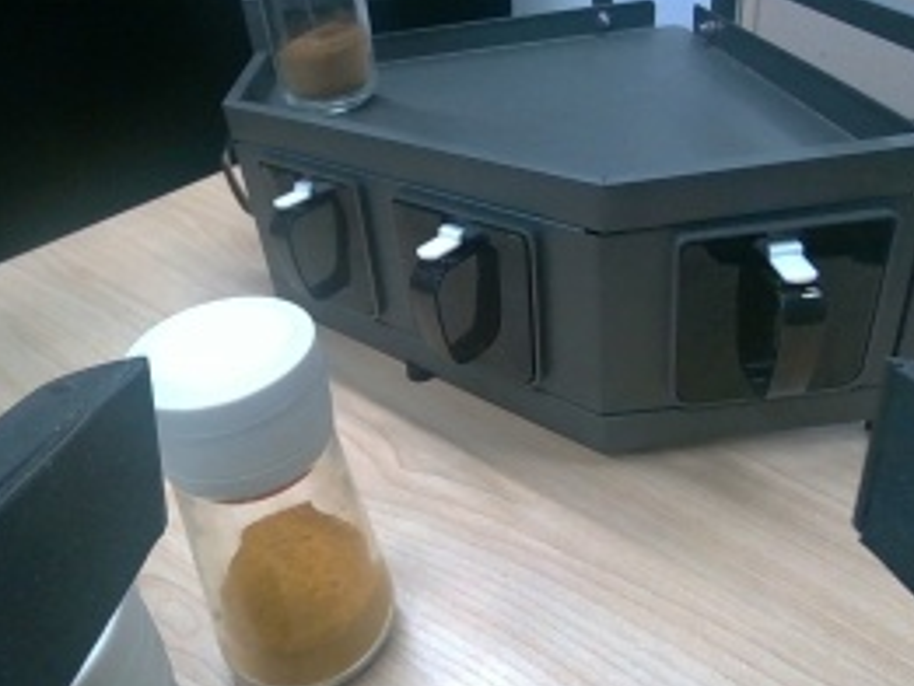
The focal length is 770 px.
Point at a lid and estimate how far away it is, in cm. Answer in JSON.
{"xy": [243, 400], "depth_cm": 19.2}
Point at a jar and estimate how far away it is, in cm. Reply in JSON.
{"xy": [295, 572], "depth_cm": 22.9}
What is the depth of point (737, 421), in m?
0.319
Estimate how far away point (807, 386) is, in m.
0.305
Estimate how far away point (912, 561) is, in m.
0.088
